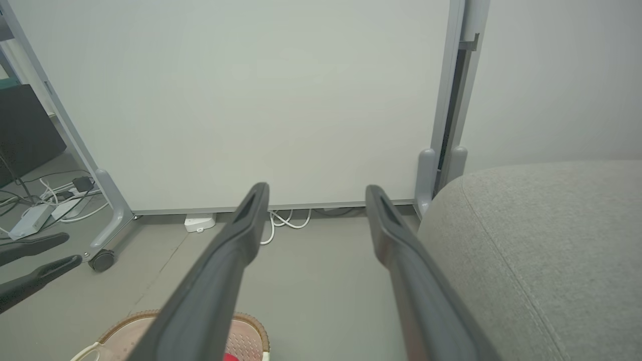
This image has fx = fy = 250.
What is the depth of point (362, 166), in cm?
67.4
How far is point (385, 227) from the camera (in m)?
0.08
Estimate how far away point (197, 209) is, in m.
0.80
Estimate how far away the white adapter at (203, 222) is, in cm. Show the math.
True size ≈ 9.9 cm
Edges: (184, 223), (215, 222)
Size in pixels = √((215 - 184)² + (223 - 222)²) = 31 px
Depth = focal length × true size / size in pixels = 250 × 9.9 / 31 = 79.8 cm
